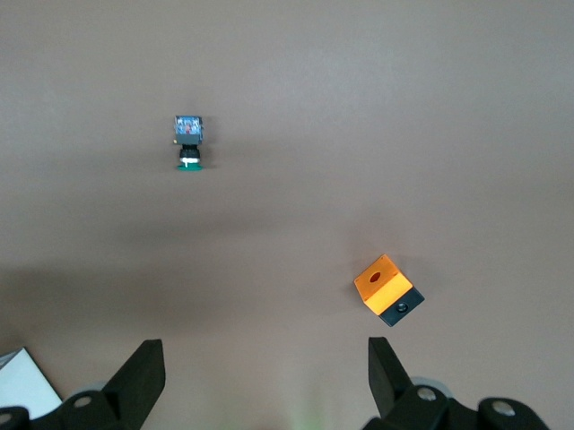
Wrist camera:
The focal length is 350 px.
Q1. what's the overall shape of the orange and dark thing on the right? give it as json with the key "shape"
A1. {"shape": "rectangular block"}

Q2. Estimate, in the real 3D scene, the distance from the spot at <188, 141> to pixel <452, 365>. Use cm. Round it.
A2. From the spot at <188, 141> to pixel <452, 365> it is 63 cm.

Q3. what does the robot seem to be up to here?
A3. it seems to be holding its open gripper over a surface with a few small objects, maybe about to pick one up.

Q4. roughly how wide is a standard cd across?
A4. a standard cd is about 12 centimetres across.

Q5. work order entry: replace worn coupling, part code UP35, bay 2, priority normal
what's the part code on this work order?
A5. the part code is UP35.

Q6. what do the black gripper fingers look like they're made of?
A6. they look like they're made of black plastic or coated metal, with what look like metal screws in them.

